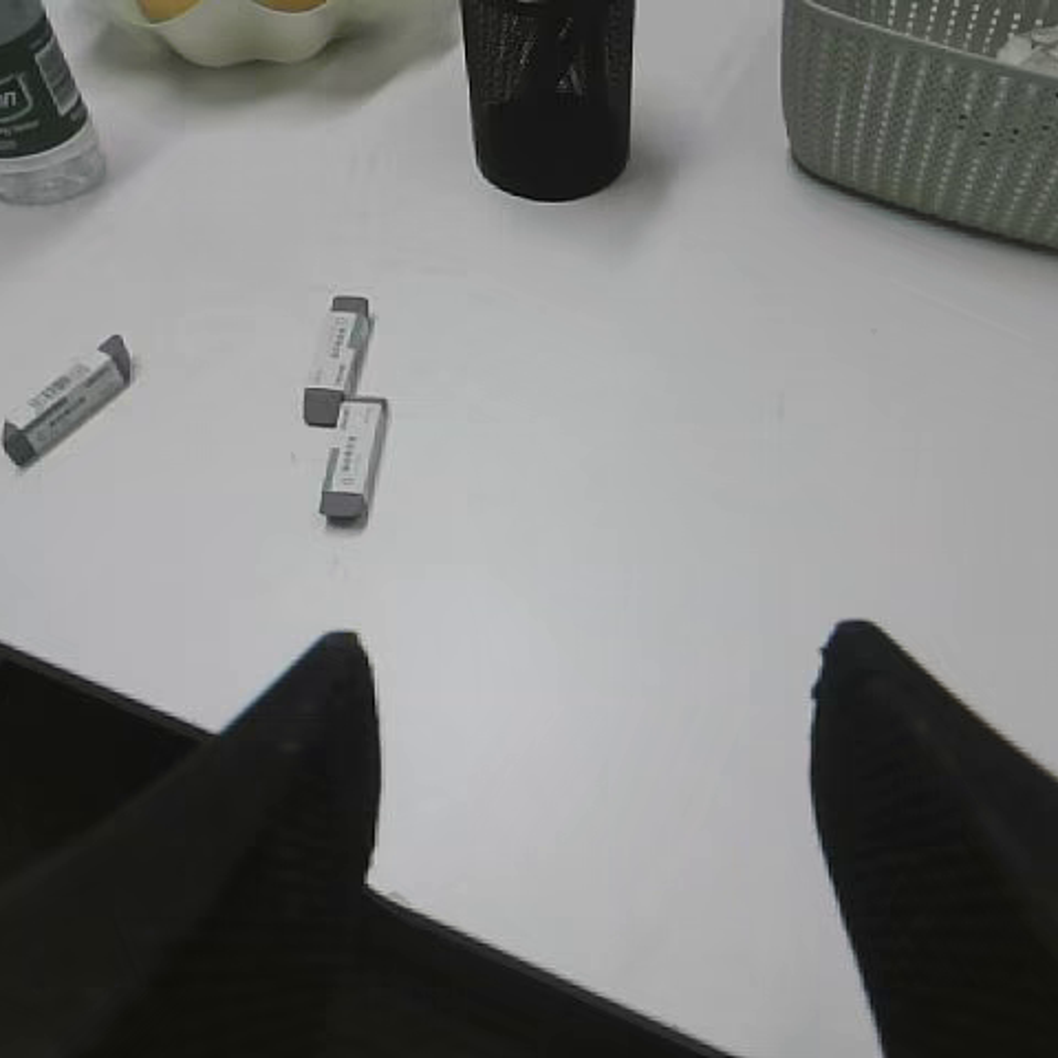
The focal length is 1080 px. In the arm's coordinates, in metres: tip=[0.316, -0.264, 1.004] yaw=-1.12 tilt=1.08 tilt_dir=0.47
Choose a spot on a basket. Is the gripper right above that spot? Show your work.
Basket: at (904, 111)
Where the gripper would land: below the image
Gap right in the image: about 0.129 m
Gap up in the image: about 0.352 m
Image right, in the arm's axes = (cos(yaw), sin(yaw)) = (cos(-1.12), sin(-1.12)) = (0.436, -0.900)
Image up, in the arm's axes = (-sin(yaw), cos(yaw)) = (0.900, 0.436)
Move = gap right * image right + gap up * image up = 0.129 * (0.436, -0.900) + 0.352 * (0.900, 0.436) = (0.373, 0.037) m
New position = tip + move = (0.316, -0.264) + (0.373, 0.037) = (0.689, -0.227) m
Length of the move = sqrt(0.373^2 + 0.037^2) = 0.375 m
Lined up (within 0.02 m)? 0.375 >= 0.02, so no
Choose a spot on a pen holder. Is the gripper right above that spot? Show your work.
Pen holder: at (547, 60)
Where the gripper would land: below the image
Gap right in the image: about -0.021 m
Gap up in the image: about 0.369 m
Image right, in the arm's axes = (cos(yaw), sin(yaw)) = (cos(-1.12), sin(-1.12)) = (0.436, -0.900)
Image up, in the arm's axes = (-sin(yaw), cos(yaw)) = (0.900, 0.436)
Move = gap right * image right + gap up * image up = -0.021 * (0.436, -0.900) + 0.369 * (0.900, 0.436) = (0.323, 0.180) m
New position = tip + move = (0.316, -0.264) + (0.323, 0.180) = (0.639, -0.084) m
Length of the move = sqrt(0.323^2 + 0.180^2) = 0.370 m
Lined up (within 0.02 m)? 0.370 >= 0.02, so no
